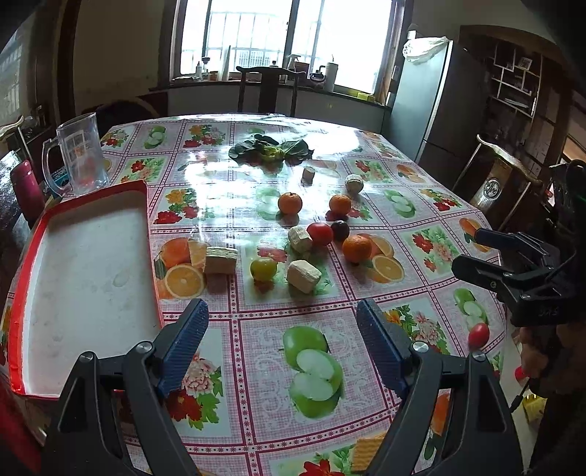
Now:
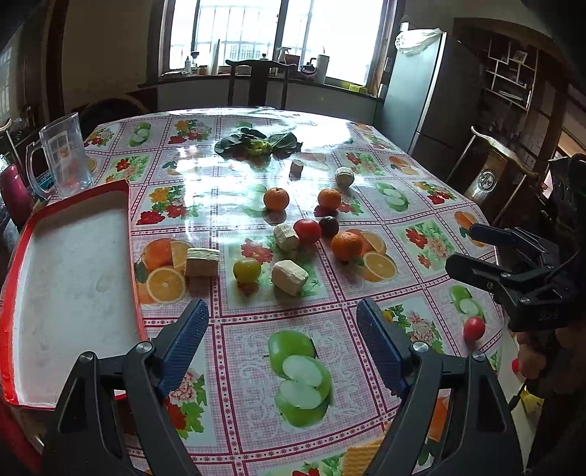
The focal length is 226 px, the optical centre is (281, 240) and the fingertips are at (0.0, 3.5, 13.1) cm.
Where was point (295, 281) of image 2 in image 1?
[309, 279]
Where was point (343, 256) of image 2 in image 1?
[353, 258]
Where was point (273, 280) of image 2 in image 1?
[288, 279]
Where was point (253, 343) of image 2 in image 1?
[269, 337]
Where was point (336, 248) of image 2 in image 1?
[347, 250]
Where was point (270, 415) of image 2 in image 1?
[284, 406]
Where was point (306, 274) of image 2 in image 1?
[319, 273]
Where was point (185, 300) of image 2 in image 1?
[204, 296]
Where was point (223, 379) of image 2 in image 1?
[240, 371]
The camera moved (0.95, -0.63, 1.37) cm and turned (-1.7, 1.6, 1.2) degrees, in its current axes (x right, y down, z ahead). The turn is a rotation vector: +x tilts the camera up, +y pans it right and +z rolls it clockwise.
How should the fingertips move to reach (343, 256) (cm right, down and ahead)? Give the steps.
In image 1: (353, 258)
Lens distortion: small
Corrected for the turn = (353, 258) rotated by (1.7, -1.6, -1.2) degrees = (346, 250)
Disparity in y = 250 - 256 = -6 px, too small to triangulate
Estimated depth ≈ 24.9 cm
Right of the camera ≈ 7.0 cm
Down from the camera ≈ 1.8 cm
Offset = (right, down, depth) - fingertips = (7.0, 1.8, 24.9) - (0.0, 3.5, 13.1) = (7.0, -1.7, 11.8) cm
Is that point where the fingertips would close? no
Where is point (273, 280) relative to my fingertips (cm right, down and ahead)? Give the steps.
In image 1: (288, 279)
Lens distortion: small
Corrected for the turn = (288, 279) rotated by (1.7, -1.6, -1.2) degrees = (282, 272)
Disparity in x = 282 - 273 = 9 px, too small to triangulate
Estimated depth ≈ 21.3 cm
Right of the camera = (x - centre x) * depth / focal length = (273 - 281) * 21.3 / 226 = -0.8 cm
Down from the camera = (y - centre y) * depth / focal length = (280 - 240) * 21.3 / 226 = 3.8 cm
Offset = (right, down, depth) - fingertips = (-0.8, 3.8, 21.3) - (0.0, 3.5, 13.1) = (-0.8, 0.3, 8.2) cm
Is that point where the fingertips would close? no
